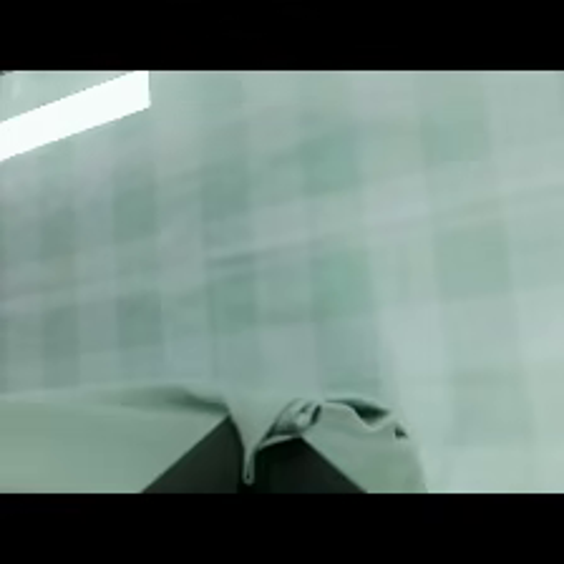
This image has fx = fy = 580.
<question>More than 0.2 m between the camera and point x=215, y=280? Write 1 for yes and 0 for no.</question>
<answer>1</answer>
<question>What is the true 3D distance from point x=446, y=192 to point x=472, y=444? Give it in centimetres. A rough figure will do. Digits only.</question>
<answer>15</answer>
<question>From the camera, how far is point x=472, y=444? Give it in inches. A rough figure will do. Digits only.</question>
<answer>13</answer>
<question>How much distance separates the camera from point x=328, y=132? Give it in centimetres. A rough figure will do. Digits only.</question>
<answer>39</answer>
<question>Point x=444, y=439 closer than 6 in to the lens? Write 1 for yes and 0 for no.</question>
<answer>0</answer>
